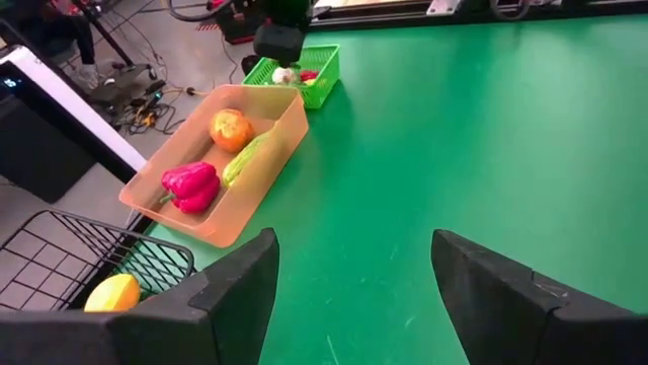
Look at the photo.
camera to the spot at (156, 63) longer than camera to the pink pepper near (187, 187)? Yes.
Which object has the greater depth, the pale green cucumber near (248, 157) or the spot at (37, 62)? spot at (37, 62)
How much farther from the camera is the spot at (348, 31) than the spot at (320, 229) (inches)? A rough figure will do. 11
